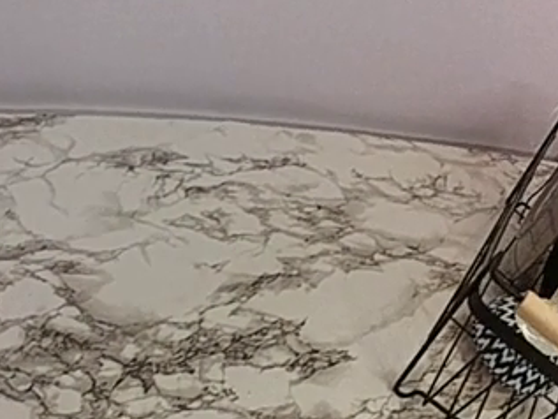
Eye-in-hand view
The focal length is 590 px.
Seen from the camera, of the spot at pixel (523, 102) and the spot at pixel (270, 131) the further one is the spot at pixel (523, 102).
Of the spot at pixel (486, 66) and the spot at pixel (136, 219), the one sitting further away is the spot at pixel (486, 66).
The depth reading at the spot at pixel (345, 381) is 50.3 cm.
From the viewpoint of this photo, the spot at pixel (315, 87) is 72.8 cm away.
